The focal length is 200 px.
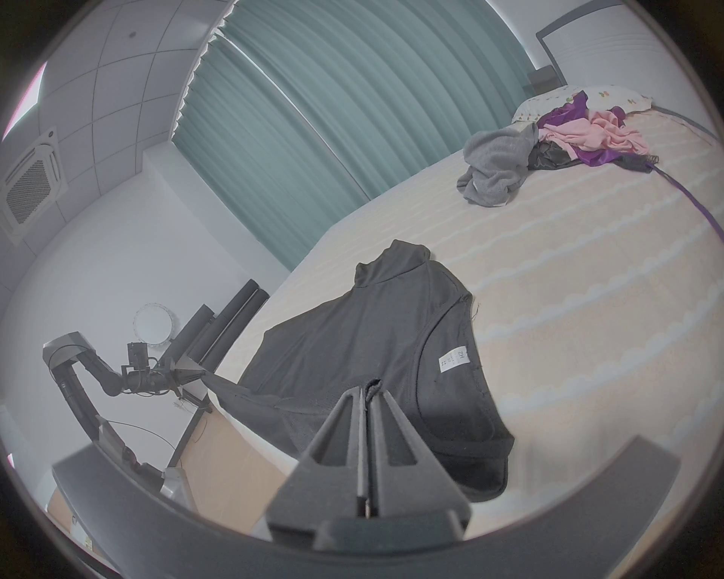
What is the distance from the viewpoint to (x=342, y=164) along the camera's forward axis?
5.022 ft

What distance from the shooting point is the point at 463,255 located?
28.8 centimetres

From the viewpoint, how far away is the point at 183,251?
1.743m

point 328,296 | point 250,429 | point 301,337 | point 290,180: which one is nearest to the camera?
point 250,429

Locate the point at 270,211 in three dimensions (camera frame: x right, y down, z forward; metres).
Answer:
(-1.097, -0.933, 2.125)

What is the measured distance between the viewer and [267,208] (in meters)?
2.100

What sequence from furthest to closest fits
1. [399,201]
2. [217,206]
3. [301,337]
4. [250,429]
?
1. [217,206]
2. [399,201]
3. [301,337]
4. [250,429]

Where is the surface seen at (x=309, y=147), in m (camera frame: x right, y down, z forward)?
(-0.474, -1.272, 1.485)

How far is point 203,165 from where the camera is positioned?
1.752m

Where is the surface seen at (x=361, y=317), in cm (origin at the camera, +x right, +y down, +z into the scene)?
(-0.2, 4.9, 33.4)

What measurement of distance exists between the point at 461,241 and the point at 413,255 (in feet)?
0.292

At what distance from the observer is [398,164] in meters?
1.396

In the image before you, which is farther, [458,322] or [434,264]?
[434,264]

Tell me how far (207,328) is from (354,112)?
8.188 ft

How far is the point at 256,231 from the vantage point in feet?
7.927

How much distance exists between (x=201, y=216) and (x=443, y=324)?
2816 mm

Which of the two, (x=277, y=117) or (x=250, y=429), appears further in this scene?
(x=277, y=117)

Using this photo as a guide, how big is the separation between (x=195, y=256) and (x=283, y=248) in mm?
1130

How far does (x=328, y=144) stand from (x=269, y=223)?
1287mm

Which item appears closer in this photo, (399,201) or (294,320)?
(294,320)

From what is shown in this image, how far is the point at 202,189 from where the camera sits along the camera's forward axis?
1900 millimetres

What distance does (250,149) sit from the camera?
157.1 cm

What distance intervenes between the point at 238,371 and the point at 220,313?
1809 mm
